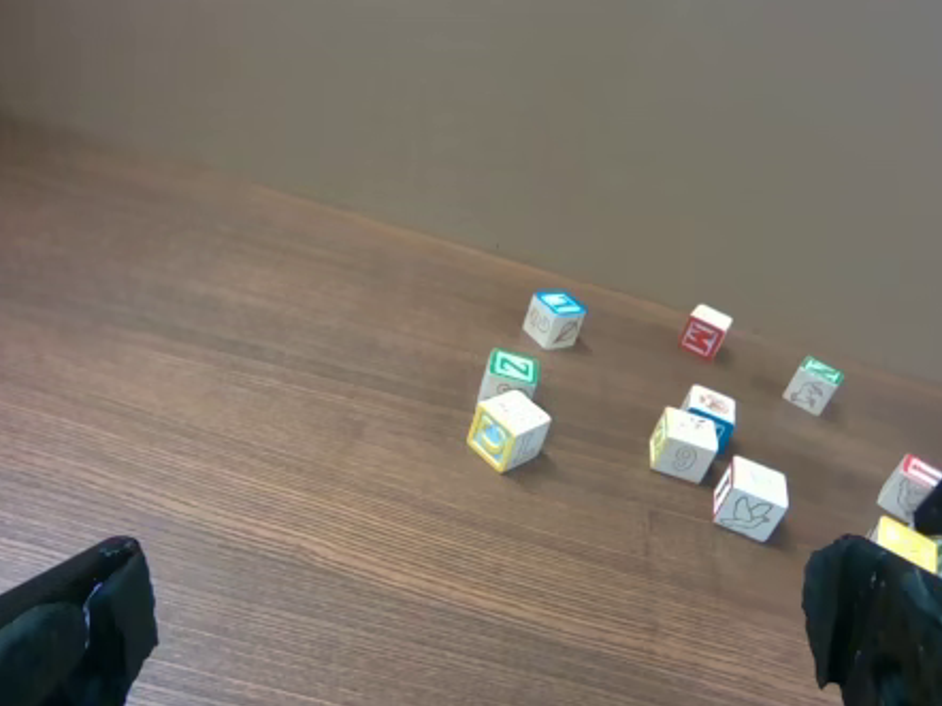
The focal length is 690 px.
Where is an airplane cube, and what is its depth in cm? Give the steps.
Location: (753, 487)
Opposite edges: (719, 486), (784, 513)
Size in pixels = √((784 - 719)² + (513 - 486)²) = 70 px
Real size ≈ 3.7 cm
Depth = focal length · real size / size in pixels = 690 · 3.7 / 70 = 36.5 cm
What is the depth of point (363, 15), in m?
0.55
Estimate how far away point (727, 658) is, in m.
0.31
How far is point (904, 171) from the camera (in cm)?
55.4
